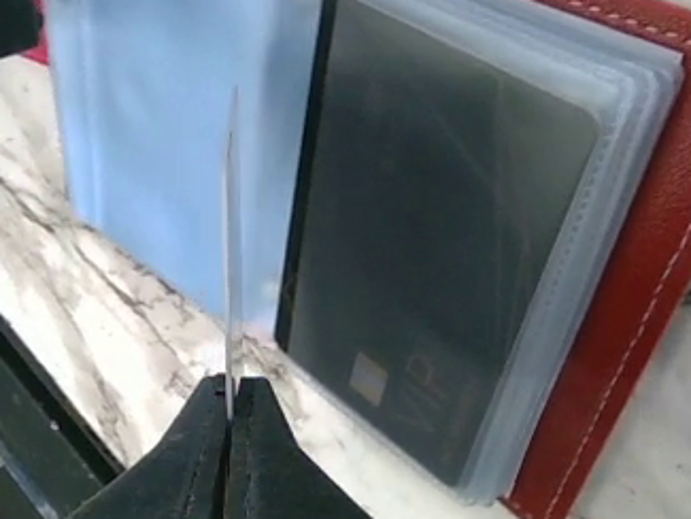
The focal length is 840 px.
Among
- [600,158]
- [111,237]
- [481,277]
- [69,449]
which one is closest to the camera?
[600,158]

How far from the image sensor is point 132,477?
94mm

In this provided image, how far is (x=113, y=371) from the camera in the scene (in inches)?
10.73

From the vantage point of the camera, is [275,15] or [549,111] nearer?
[549,111]

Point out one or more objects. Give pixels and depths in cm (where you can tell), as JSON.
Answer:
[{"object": "sleeves", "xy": [152, 67], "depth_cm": 17.9}, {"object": "dark card", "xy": [439, 247], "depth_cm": 14.8}, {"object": "white credit card", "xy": [232, 224]}]

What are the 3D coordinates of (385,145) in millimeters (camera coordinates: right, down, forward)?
(7, -20, 147)

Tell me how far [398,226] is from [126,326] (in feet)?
0.432

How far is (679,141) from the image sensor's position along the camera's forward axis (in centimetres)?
12.5

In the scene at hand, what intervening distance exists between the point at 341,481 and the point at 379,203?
0.097 meters

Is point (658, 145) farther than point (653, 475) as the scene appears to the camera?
No

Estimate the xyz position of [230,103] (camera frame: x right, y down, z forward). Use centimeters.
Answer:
(-2.3, -3.2, 16.8)

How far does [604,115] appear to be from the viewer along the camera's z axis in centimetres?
11.9

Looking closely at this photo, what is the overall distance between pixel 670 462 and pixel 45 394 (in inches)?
10.10

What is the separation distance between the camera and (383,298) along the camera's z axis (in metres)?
0.162

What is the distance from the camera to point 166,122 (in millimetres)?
183

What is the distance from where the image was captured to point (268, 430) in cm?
11.1

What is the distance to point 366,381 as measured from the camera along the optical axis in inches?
6.89

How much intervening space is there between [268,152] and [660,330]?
0.080 metres
